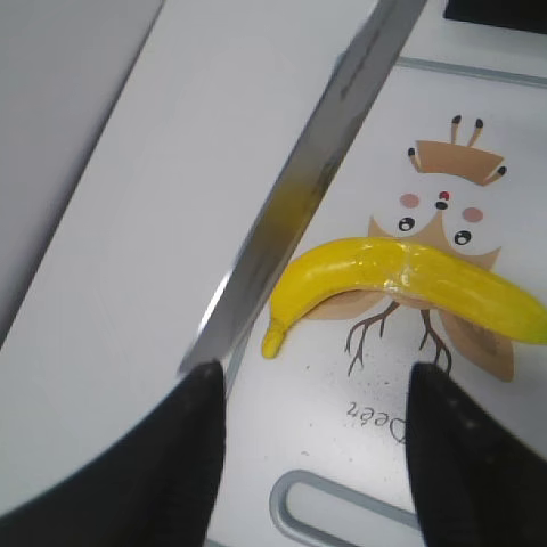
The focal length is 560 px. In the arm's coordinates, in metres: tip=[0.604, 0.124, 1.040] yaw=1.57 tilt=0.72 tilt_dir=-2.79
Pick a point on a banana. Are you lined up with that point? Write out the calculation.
Banana: at (398, 268)
Going straight down, the gripper lands at: (422, 427)
Gap right in the picture ≈ -0.007 m
Gap up in the picture ≈ 0.095 m
Picture right, in the arm's axes = (cos(yaw), sin(yaw)) = (cos(1.57), sin(1.57)) = (0.001, 1.000)
Picture up, in the arm's axes = (-sin(yaw), cos(yaw)) = (-1.000, 0.001)
Move = gap right × picture right + gap up × picture up = -0.007 × (0.001, 1.000) + 0.095 × (-1.000, 0.001) = (-0.095, -0.007) m
Target = tip + move = (0.604, 0.124) + (-0.095, -0.007) = (0.509, 0.117) m
Distance to move = √((-0.095)² + (-0.007)²) = 0.095 m
Lined up (within 0.02 m)? 0.095 ≥ 0.02, so no
